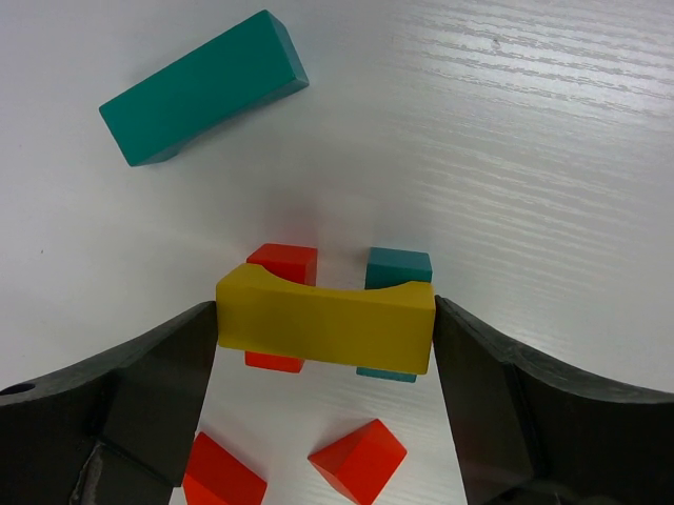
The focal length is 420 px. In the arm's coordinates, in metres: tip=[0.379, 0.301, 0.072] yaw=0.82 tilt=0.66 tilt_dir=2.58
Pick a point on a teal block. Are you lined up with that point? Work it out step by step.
Teal block: pixel (249, 67)
Where the gripper would land, going straight down: (324, 309)
Error right in the picture: about -0.028 m
Error up in the picture: about 0.084 m
Picture right, in the arm's axes = (cos(yaw), sin(yaw)) = (cos(0.82), sin(0.82)) = (0.682, 0.731)
Picture up, in the arm's axes = (-sin(yaw), cos(yaw)) = (-0.731, 0.682)
Move = error right * picture right + error up * picture up = -0.028 * (0.682, 0.731) + 0.084 * (-0.731, 0.682) = (-0.081, 0.037) m
New position = tip + move = (0.379, 0.301) + (-0.081, 0.037) = (0.298, 0.338) m
Distance to move = sqrt((-0.081)^2 + 0.037^2) = 0.089 m
Lined up (within 0.02 m)? 0.089 >= 0.02, so no
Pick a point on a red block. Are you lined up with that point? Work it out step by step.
Red block: pixel (359, 463)
Where the gripper would land, going straight down: (324, 309)
Error right in the picture: about 0.010 m
Error up in the picture: about -0.091 m
Picture right, in the arm's axes = (cos(yaw), sin(yaw)) = (cos(0.82), sin(0.82)) = (0.682, 0.731)
Picture up, in the arm's axes = (-sin(yaw), cos(yaw)) = (-0.731, 0.682)
Move = error right * picture right + error up * picture up = 0.010 * (0.682, 0.731) + (-0.091) * (-0.731, 0.682) = (0.073, -0.055) m
New position = tip + move = (0.379, 0.301) + (0.073, -0.055) = (0.452, 0.246) m
Distance to move = sqrt(0.073^2 + (-0.055)^2) = 0.091 m
Lined up (within 0.02 m)? 0.091 >= 0.02, so no
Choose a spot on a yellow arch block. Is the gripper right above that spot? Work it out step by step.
Yellow arch block: pixel (373, 328)
Where the gripper would land, going straight down: (324, 309)
Error right in the picture: about 0.018 m
Error up in the picture: about -0.003 m
Picture right, in the arm's axes = (cos(yaw), sin(yaw)) = (cos(0.82), sin(0.82)) = (0.682, 0.731)
Picture up, in the arm's axes = (-sin(yaw), cos(yaw)) = (-0.731, 0.682)
Move = error right * picture right + error up * picture up = 0.018 * (0.682, 0.731) + (-0.003) * (-0.731, 0.682) = (0.014, 0.011) m
New position = tip + move = (0.379, 0.301) + (0.014, 0.011) = (0.393, 0.312) m
Distance to move = sqrt(0.014^2 + 0.011^2) = 0.018 m
Lined up (within 0.02 m)? 0.018 < 0.02, so yes
